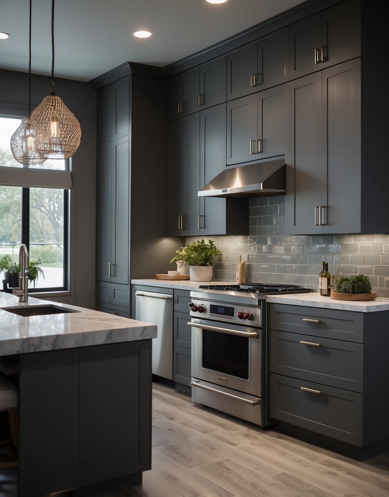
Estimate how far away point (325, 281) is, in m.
3.770
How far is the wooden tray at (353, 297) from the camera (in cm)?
340.2
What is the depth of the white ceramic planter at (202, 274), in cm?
498.4
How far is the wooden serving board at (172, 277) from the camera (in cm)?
518.0
